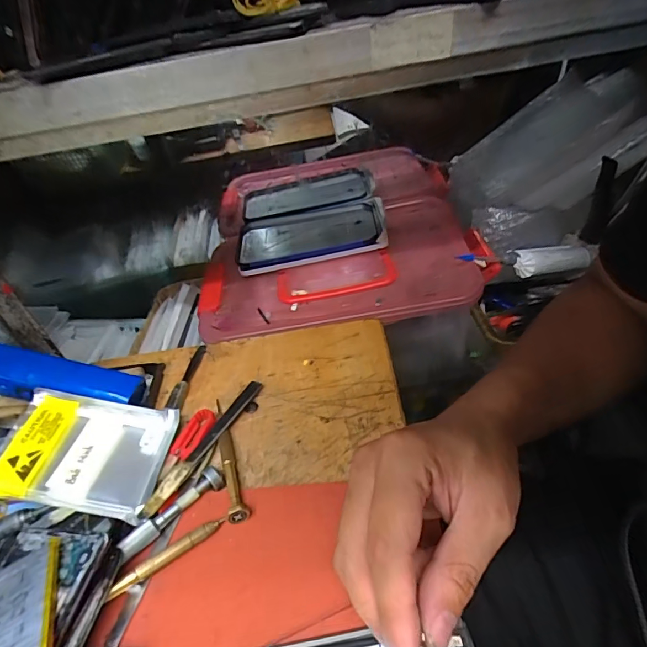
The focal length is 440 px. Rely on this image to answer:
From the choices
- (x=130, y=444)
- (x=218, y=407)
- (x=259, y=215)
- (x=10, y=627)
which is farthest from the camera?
(x=259, y=215)

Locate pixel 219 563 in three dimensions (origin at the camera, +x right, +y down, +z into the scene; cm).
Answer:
(-6.3, 14.6, 26.8)

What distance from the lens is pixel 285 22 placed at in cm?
25.3

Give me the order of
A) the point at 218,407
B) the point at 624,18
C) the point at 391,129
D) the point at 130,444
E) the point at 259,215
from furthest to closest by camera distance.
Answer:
1. the point at 259,215
2. the point at 391,129
3. the point at 218,407
4. the point at 130,444
5. the point at 624,18

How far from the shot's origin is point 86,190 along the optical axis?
27.73 inches

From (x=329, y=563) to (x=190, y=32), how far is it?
32.0 centimetres

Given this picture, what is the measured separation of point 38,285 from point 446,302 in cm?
58.1

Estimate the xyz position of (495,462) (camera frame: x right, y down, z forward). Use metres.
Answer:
(0.088, 0.071, 0.226)

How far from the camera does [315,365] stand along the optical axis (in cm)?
37.6

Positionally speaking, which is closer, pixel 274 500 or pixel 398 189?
pixel 274 500

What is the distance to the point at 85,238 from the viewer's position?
2.498 feet

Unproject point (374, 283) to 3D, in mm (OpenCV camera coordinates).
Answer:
(57, -44, 490)

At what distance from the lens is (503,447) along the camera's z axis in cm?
23.9

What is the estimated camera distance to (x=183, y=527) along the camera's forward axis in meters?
0.287

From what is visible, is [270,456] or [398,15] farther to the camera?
[270,456]

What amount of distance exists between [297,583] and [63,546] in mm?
135

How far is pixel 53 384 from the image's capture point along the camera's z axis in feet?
1.091

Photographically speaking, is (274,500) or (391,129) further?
(391,129)

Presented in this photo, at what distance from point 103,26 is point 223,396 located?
0.929 feet

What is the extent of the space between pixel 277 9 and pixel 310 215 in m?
0.329

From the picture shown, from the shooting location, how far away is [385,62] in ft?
0.885

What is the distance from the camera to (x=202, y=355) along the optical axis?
0.404 m

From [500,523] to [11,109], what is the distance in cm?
36.1
